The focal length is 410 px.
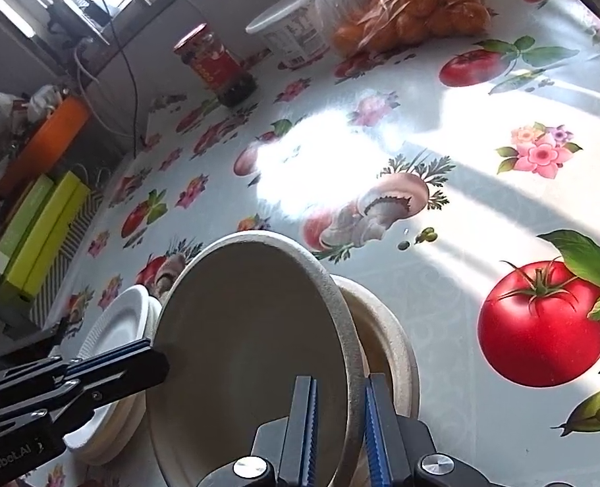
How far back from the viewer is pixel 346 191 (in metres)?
0.315

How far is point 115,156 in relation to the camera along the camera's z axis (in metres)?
0.906

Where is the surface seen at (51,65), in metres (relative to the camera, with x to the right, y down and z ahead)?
(-0.583, -0.427, 0.753)

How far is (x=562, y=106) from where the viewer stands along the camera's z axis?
0.767ft

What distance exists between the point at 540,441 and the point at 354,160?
0.257 metres

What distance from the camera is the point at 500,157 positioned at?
241 millimetres

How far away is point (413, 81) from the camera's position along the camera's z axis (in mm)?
359

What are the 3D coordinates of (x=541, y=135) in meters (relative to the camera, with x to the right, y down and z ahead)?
(0.160, -0.077, 0.232)

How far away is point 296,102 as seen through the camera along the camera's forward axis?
47.5 cm

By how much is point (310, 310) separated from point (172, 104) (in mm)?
774

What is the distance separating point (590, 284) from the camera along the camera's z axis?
161 mm

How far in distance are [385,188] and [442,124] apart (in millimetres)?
74

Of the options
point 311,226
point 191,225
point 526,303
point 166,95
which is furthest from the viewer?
point 166,95

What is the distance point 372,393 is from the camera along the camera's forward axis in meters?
0.105

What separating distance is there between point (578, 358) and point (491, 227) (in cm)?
9.5

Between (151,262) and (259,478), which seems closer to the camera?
(259,478)

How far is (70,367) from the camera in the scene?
18.4cm

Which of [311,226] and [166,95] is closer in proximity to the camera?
[311,226]

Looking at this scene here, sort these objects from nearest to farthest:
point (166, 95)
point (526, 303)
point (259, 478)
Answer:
point (259, 478) → point (526, 303) → point (166, 95)

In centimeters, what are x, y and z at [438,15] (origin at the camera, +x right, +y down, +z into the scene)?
(13.9, -24.5, 36.2)

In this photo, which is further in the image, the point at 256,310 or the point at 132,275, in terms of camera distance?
the point at 132,275

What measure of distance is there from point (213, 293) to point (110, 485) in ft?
0.786

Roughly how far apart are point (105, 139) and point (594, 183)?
969 mm
